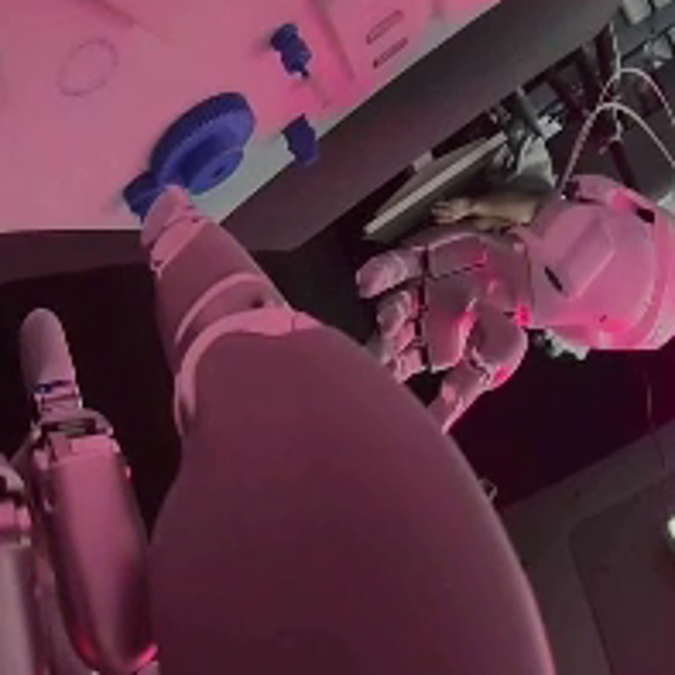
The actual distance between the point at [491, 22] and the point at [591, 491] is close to 308.4 centimetres.
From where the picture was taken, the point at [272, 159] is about 34.5 centimetres away.
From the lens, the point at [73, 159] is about 17.5 centimetres away.
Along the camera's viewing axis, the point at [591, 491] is 284.9 centimetres out.
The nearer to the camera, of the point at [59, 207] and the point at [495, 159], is the point at [59, 207].
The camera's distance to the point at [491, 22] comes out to 35.7 centimetres.
